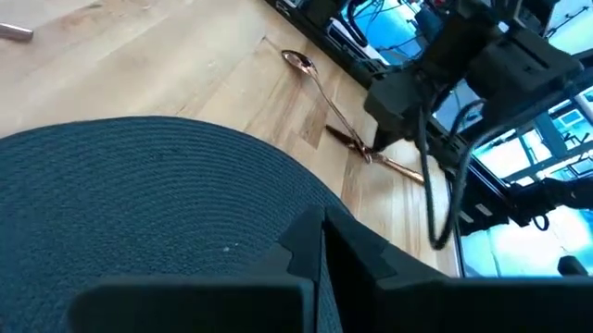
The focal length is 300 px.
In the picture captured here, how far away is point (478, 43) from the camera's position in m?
0.288

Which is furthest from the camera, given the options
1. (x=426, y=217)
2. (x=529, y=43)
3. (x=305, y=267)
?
(x=426, y=217)

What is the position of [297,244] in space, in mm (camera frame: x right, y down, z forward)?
(0, 18, 73)

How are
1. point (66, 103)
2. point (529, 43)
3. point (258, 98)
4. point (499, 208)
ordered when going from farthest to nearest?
point (499, 208), point (258, 98), point (529, 43), point (66, 103)

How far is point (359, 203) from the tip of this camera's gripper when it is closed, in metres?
0.263

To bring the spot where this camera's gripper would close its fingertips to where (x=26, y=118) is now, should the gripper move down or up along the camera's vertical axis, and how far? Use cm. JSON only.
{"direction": "up", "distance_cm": 5.2}

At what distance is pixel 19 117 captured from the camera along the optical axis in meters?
0.195

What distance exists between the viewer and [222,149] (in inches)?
11.02

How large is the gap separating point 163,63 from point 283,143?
0.143 metres

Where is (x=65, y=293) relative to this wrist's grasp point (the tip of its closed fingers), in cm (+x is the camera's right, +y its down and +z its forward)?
(-14.1, 5.1, 5.7)

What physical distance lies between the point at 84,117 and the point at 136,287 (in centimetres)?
23.8

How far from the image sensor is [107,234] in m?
0.192

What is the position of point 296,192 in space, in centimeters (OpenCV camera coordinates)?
(-0.2, 2.4, 31.0)

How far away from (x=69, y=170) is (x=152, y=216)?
0.060 meters

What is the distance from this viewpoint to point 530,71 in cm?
25.7

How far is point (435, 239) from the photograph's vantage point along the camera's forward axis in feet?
1.382

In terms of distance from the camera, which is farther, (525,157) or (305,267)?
(525,157)

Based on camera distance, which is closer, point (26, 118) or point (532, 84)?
point (26, 118)

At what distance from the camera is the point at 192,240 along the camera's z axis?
0.730 feet

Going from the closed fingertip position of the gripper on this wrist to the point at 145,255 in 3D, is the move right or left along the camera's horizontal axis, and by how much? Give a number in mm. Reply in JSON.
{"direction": "left", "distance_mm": 112}

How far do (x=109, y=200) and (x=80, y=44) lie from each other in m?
0.141

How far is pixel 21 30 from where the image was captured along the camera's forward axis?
223 mm

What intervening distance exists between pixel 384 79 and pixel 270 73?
5.64 inches

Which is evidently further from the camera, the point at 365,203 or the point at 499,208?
the point at 499,208

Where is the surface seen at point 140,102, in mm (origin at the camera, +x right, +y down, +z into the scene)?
(-134, -57, 253)

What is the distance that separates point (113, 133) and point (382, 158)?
0.344 metres

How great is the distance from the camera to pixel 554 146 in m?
2.245
